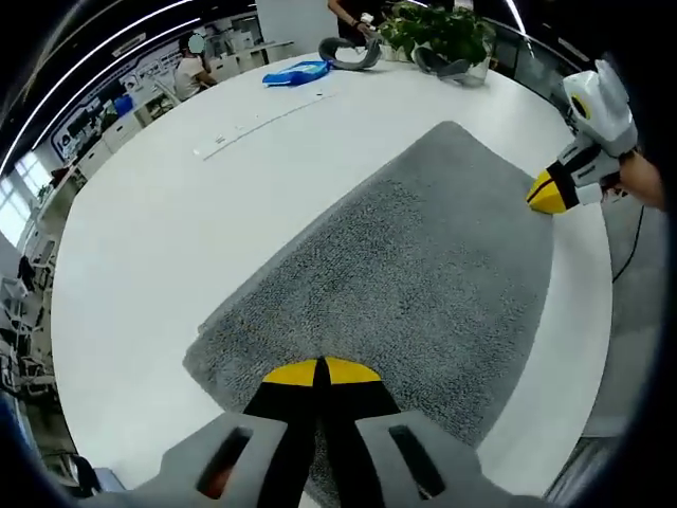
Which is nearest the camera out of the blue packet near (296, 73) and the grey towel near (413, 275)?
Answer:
the grey towel
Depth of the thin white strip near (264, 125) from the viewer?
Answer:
about 288 mm
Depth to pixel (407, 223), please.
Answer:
about 147 mm
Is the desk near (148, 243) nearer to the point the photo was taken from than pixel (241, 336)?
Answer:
no
